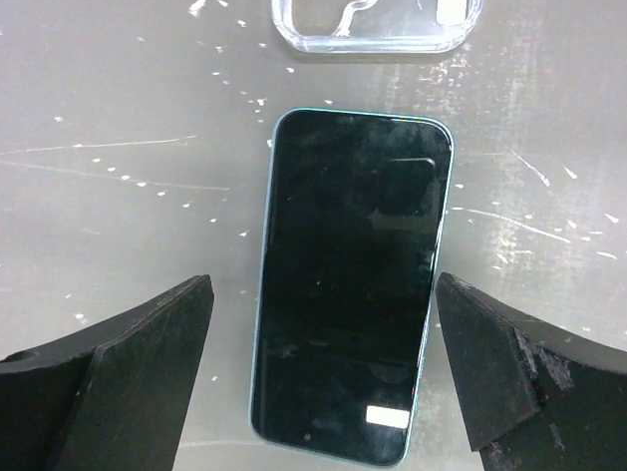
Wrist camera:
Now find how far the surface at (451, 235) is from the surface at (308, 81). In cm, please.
Approx. 8.4 cm.
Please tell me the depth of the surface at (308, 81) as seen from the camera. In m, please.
Approx. 0.158 m.
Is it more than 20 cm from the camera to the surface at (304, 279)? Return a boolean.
False
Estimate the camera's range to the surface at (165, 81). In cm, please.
Approx. 17.0 cm.
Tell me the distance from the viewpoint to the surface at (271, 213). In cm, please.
Approx. 16.3 cm.
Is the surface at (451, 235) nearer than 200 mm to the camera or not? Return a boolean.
True
